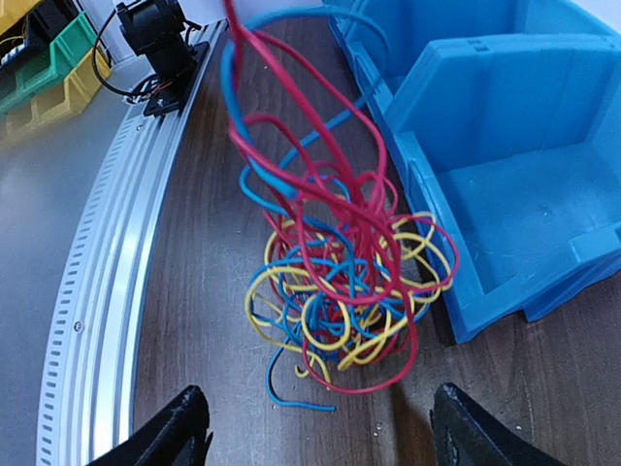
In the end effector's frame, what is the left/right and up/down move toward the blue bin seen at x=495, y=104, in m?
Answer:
0.128 m right and 0.090 m up
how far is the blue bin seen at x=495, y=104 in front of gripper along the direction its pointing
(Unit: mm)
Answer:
~160 mm
